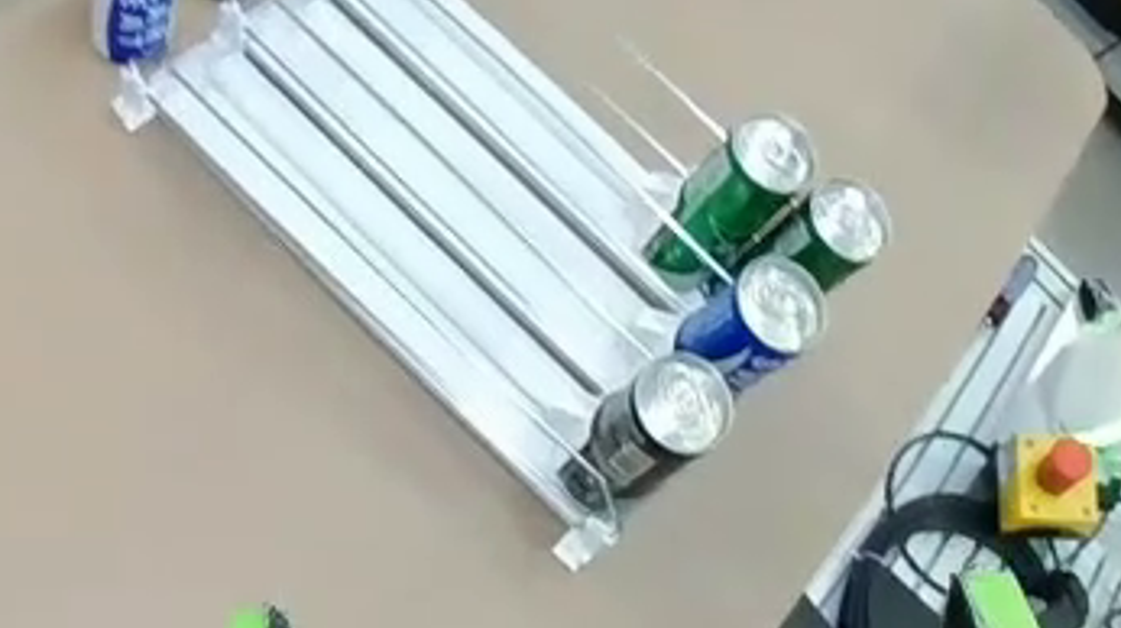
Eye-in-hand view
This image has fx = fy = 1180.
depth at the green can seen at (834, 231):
607 mm
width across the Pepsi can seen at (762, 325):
65 mm
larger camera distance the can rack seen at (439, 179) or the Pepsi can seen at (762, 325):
The can rack
